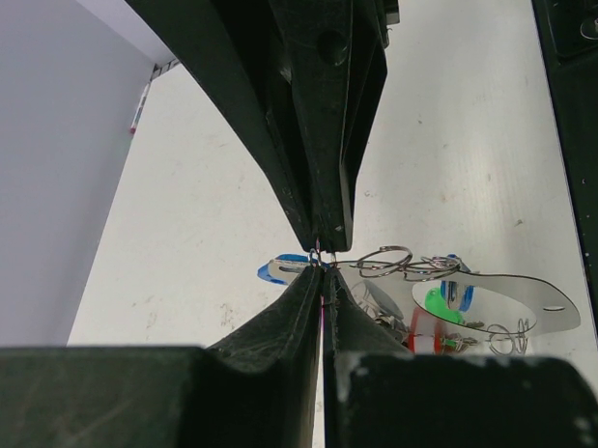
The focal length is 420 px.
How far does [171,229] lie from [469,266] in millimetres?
436

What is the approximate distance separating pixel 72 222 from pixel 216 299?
0.410m

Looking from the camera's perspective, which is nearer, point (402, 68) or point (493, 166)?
point (493, 166)

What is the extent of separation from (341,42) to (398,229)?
0.288 metres

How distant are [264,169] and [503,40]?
0.364m

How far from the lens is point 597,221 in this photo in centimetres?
27.5

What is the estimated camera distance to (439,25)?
45.1 cm

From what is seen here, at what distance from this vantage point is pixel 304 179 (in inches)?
5.79

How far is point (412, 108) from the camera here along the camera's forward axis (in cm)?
42.7

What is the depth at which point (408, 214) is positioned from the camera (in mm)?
379

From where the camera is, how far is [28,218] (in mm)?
708

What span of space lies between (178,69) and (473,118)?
0.644 meters

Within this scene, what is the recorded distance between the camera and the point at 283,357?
0.071m

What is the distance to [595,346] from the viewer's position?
25.0cm

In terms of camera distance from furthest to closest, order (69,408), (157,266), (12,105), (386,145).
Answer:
(12,105) > (157,266) > (386,145) > (69,408)

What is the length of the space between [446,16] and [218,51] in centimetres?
42.6

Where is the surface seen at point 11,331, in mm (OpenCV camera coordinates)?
(-429, 162, 660)

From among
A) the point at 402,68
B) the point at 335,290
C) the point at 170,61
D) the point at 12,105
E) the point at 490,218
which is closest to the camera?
the point at 335,290

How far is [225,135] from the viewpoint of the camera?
633mm

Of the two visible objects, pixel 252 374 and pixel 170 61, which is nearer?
pixel 252 374

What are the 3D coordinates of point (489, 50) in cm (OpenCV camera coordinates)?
(18.7, -17.1, 39.5)

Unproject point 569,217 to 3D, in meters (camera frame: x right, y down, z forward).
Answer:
(0.200, -0.005, 0.290)

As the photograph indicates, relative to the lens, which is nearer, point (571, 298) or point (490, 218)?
point (571, 298)
